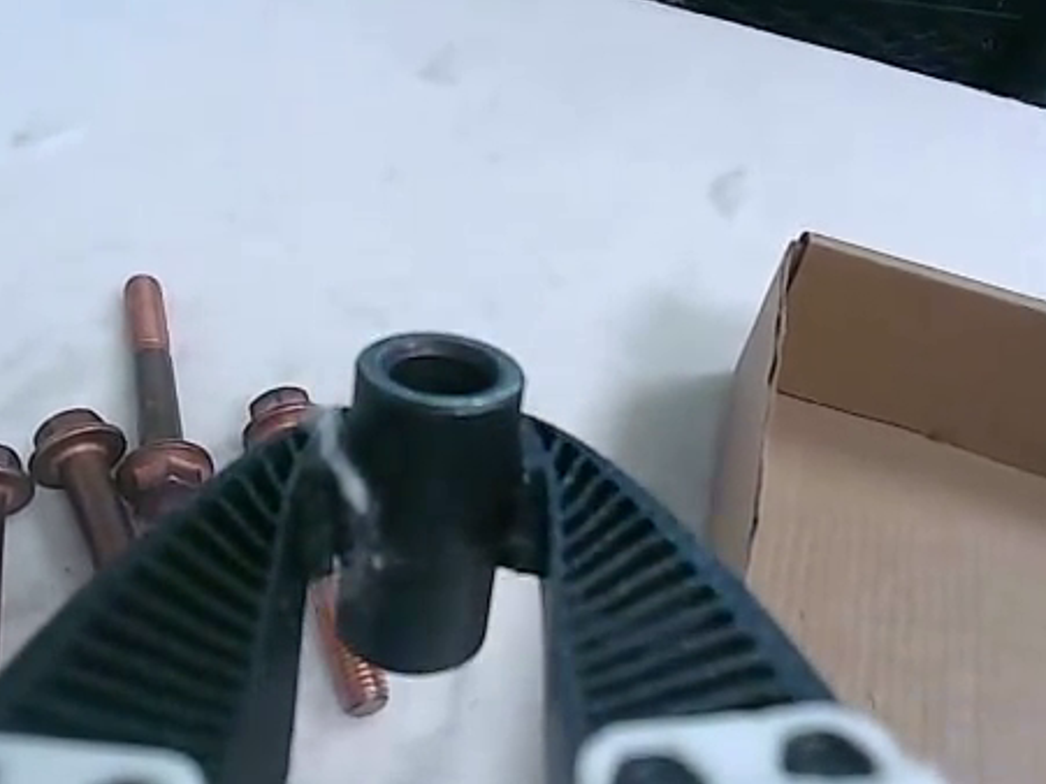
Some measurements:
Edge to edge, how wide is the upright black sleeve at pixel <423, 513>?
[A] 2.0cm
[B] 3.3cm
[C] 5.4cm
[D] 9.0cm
[A] 2.0cm
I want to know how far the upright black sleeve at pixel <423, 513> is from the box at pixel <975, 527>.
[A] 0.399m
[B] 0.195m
[B] 0.195m
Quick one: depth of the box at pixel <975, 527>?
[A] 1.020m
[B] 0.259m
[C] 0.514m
[B] 0.259m
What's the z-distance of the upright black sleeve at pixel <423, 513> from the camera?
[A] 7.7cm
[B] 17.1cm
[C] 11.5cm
[C] 11.5cm
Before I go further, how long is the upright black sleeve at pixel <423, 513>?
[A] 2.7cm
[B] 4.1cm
[B] 4.1cm
